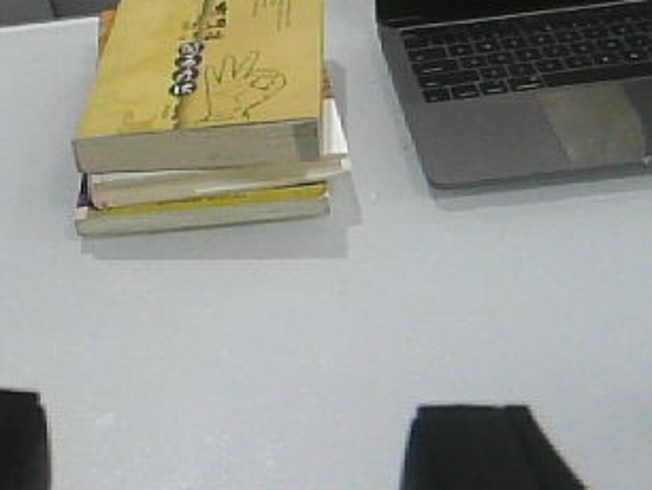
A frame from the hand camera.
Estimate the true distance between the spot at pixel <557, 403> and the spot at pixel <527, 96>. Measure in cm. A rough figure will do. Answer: Around 26 cm
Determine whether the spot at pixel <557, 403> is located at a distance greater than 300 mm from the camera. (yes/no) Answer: Yes
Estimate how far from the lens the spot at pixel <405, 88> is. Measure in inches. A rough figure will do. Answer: Around 28 in
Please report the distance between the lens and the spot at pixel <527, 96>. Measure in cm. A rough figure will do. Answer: Around 70 cm
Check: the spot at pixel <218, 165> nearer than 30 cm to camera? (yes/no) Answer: No
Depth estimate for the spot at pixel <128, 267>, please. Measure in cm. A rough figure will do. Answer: Around 60 cm
